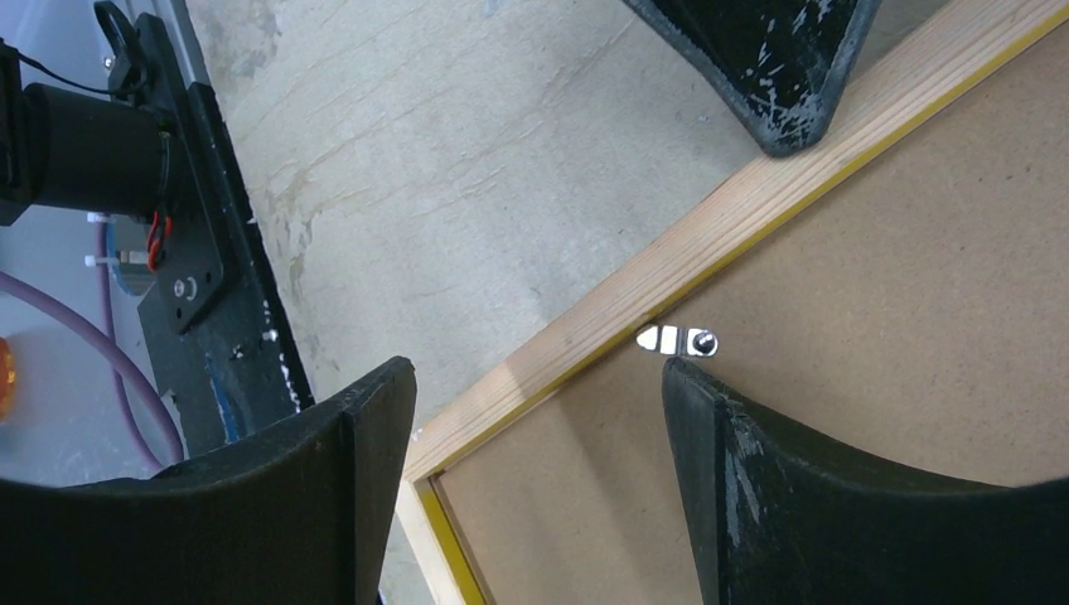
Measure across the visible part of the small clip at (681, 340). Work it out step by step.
Actual size ~ 2.2 cm
Edges: (637, 338), (717, 343)
Size in pixels = sqrt((717 - 637)**2 + (343 - 338)**2) = 80 px
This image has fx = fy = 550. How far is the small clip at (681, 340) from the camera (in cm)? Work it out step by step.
Distance = focal length * actual size / size in pixels = 550 * 2.2 / 80 = 15.1 cm
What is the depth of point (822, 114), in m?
0.114
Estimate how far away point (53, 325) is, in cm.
45.7
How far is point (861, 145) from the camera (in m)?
0.121
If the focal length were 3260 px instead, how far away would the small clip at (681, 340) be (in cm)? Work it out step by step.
Distance = focal length * actual size / size in pixels = 3260 * 2.2 / 80 = 89.7 cm
